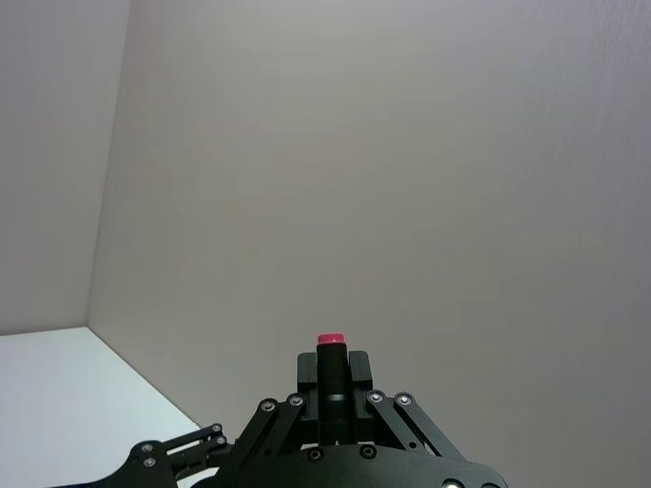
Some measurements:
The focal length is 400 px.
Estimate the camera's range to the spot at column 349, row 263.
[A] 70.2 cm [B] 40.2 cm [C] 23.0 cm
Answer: B
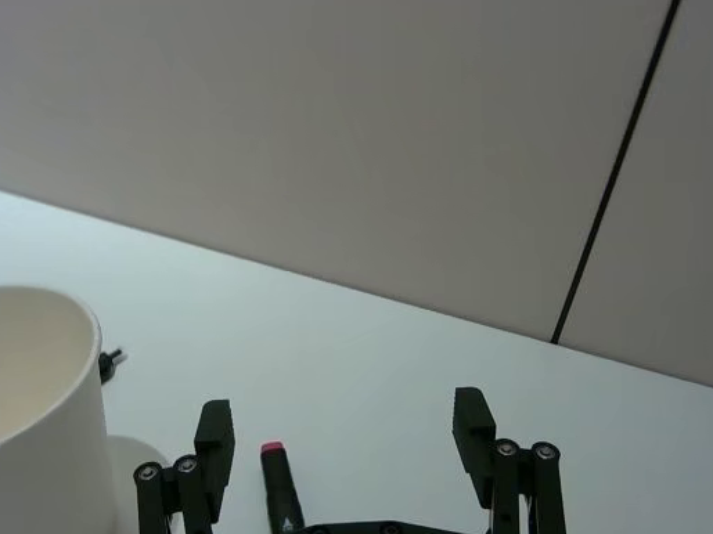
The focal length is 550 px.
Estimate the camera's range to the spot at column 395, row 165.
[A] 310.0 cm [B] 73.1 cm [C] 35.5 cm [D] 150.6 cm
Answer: C
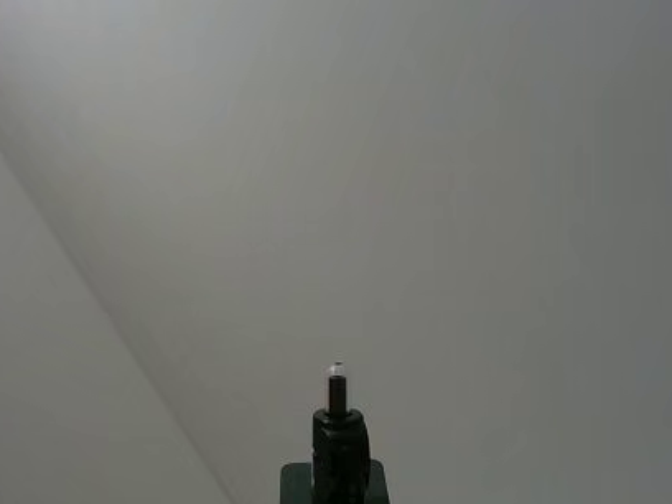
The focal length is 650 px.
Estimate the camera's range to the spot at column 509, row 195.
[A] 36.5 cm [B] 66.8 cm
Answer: A
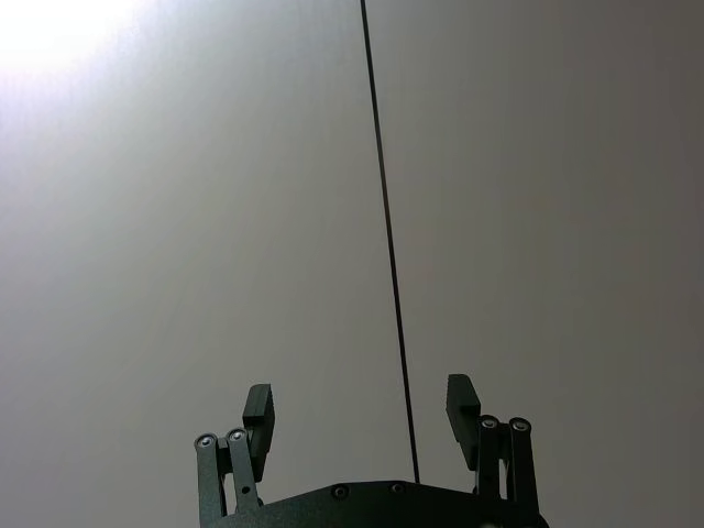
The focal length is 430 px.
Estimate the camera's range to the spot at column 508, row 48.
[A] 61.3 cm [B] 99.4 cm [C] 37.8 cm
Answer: C
